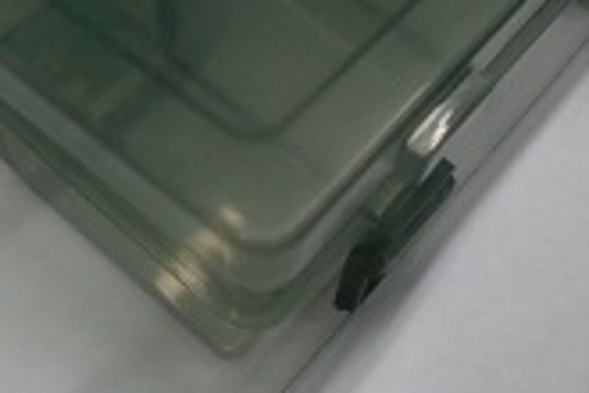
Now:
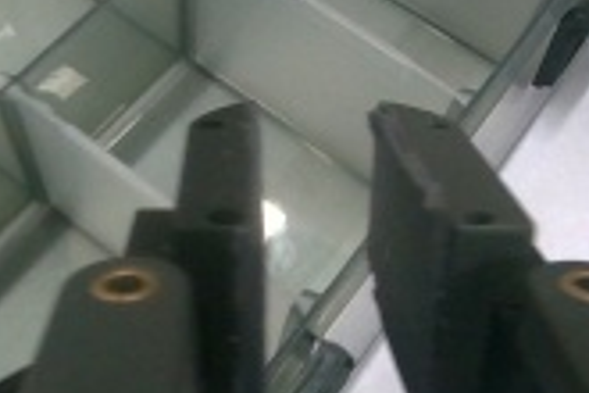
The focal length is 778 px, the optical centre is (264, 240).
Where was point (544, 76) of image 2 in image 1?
out of view
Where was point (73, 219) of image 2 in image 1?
[194, 69]
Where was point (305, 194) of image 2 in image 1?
hidden
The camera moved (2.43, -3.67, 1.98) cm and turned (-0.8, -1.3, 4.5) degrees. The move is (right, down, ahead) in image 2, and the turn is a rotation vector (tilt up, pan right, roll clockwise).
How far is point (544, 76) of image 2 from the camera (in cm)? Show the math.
In image 1: out of view, so can't triangulate
Depth by eye ≈ 18.2 cm
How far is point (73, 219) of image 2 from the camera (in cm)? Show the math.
In image 1: (194, 69)
Lens distortion: small
Corrected for the turn = (194, 69) rotated by (0.8, 1.3, -4.5) degrees = (198, 63)
Disparity in y = 63 - 219 = -156 px
Pixels from centre = 63 - 240 = -177 px
Depth = (focal length × move down - pixels from centre × move ahead) / disparity = (778 × (-3.67) - (-177) × 1.98) / (-156) = (-2855.26 - (-350.46)) / (-156) = -2504.8 / (-156) = 16.1 cm
